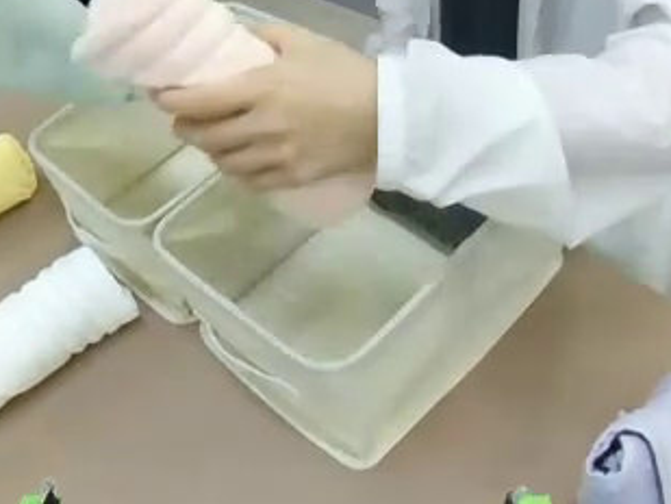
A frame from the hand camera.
> depth from camera for the spot at x=46, y=257
No need to be exact.
82 centimetres
> Tell me how far into the scene the spot at x=663, y=68 sits, measured from the camera. No need to be exact.
45 centimetres
> Compare the depth of the spot at x=266, y=70 and the spot at x=168, y=387. Which is farther?
The spot at x=168, y=387
